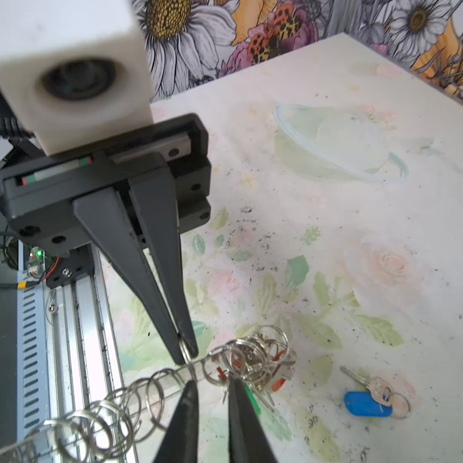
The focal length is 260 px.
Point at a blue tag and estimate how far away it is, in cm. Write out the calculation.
Location: (367, 403)
Opposite edges: (344, 403), (383, 405)
Span in the image = sqrt((383 - 344)^2 + (405 - 403)^2) = 39 px
Actual span ≈ 4.2 cm
Distance = focal length * actual span / span in the image = 260 * 4.2 / 39 = 28.0 cm
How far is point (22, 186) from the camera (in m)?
0.111
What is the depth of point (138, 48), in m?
0.063
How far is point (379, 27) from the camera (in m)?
0.622
